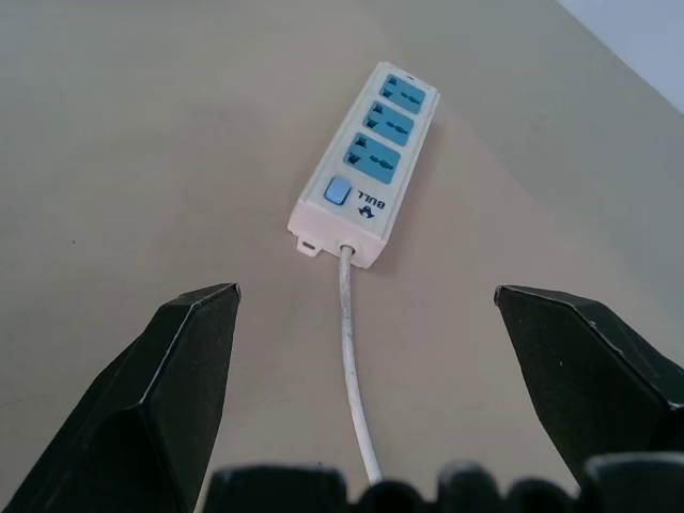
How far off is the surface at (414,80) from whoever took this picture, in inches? 12.5 inches.
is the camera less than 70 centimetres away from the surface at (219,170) Yes.
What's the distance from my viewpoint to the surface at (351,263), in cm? 25.1 centimetres.
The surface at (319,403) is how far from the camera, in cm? 21.9 centimetres.
